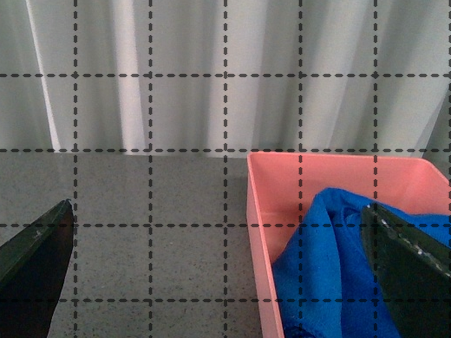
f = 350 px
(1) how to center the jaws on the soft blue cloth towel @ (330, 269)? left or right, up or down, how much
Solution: Right 133 millimeters and down 207 millimeters
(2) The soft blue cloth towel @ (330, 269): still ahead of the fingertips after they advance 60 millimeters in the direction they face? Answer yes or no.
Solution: Yes
